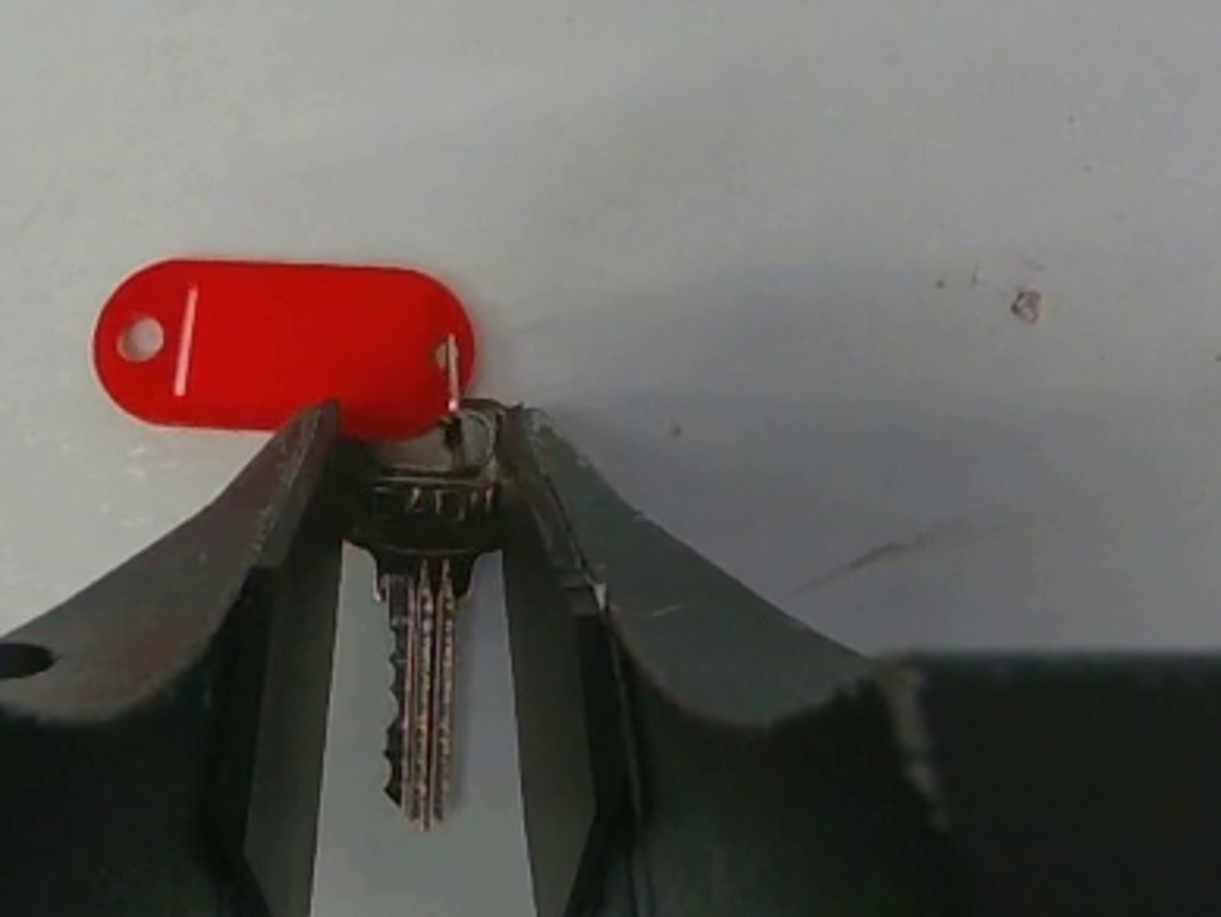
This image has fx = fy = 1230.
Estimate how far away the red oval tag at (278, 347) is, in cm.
15.9
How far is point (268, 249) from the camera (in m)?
0.161
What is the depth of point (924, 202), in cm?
15.5
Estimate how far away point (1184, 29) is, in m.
0.155
